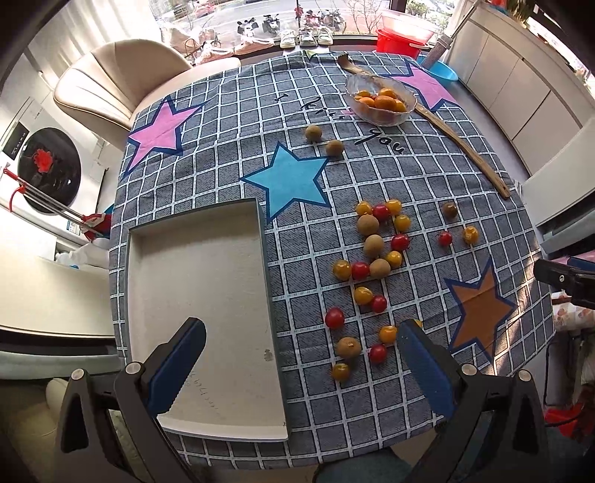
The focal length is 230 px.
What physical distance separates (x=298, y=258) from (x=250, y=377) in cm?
15.6

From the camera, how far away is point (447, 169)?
0.30m

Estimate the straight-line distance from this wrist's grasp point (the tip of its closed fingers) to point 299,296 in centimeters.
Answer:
13.5

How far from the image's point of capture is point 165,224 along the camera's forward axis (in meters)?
0.28

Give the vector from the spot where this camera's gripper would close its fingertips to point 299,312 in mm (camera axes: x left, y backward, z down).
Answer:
(0, -129, 33)

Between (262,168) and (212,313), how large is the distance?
0.21m

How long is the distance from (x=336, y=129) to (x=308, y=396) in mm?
383

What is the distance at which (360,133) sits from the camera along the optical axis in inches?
12.62

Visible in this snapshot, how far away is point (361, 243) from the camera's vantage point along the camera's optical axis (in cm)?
27.7

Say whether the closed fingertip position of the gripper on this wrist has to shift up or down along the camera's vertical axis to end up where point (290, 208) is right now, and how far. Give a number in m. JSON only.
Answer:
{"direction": "up", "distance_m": 0.093}

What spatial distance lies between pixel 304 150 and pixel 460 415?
0.35 m

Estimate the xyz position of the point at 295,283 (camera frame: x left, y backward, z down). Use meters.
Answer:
(0.005, -0.269, 0.036)

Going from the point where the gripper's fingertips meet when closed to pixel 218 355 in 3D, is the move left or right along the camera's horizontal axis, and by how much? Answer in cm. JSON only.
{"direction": "left", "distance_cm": 9.8}

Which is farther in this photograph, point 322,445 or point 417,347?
point 322,445

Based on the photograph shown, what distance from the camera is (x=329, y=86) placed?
36.5 cm

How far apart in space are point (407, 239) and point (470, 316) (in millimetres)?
144

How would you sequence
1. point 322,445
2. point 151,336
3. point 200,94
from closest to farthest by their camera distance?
point 322,445
point 151,336
point 200,94

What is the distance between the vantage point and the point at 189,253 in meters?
0.28

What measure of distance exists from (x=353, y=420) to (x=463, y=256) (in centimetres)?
26.0

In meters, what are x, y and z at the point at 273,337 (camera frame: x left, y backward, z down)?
(0.027, -0.223, 0.086)

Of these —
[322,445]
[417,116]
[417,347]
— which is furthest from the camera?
[417,116]

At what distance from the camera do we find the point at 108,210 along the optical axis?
0.97 m

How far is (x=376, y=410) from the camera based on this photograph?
8.62 inches

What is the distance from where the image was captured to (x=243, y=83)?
38.2cm

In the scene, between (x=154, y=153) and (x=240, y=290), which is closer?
(x=240, y=290)

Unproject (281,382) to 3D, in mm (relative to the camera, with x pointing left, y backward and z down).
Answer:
(19, -213, 136)

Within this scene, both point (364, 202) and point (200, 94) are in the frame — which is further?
point (200, 94)
